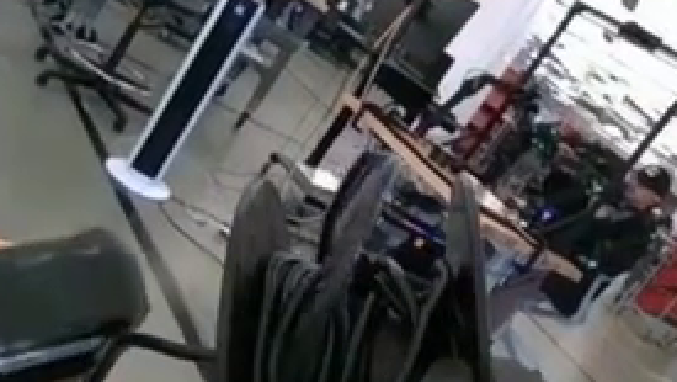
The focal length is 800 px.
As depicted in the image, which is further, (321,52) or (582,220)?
(321,52)

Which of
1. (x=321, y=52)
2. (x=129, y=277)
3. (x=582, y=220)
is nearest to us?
(x=129, y=277)

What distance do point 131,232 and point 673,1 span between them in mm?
3429

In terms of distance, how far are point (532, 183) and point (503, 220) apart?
34.3 cm

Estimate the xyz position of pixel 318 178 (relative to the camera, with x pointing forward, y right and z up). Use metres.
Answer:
(4.281, -0.093, 0.059)

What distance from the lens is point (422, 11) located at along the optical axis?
365.4cm

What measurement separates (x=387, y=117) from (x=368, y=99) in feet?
0.46

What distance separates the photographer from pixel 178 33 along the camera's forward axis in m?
4.28

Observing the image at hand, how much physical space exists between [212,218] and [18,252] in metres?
3.44

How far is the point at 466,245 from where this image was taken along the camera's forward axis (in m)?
0.11

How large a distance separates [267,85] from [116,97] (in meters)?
1.16

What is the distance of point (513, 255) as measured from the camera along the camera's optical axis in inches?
129.92

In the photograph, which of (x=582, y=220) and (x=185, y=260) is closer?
(x=185, y=260)

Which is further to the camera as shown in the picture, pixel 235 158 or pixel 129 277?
pixel 235 158

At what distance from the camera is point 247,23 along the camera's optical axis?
3.35m

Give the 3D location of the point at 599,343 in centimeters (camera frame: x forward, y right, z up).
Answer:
(476.8, 162.3, -94.3)

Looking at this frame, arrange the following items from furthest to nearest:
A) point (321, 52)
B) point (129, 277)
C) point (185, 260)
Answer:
point (321, 52) > point (185, 260) > point (129, 277)

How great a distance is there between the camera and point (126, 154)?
11.667ft

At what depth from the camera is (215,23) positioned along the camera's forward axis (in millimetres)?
3347

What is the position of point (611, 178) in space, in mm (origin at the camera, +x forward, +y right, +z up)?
(3484, 1223, 55)

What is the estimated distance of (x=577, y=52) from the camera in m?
3.72

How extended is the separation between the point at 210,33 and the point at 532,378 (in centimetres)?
337.1

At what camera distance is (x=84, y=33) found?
13.524ft
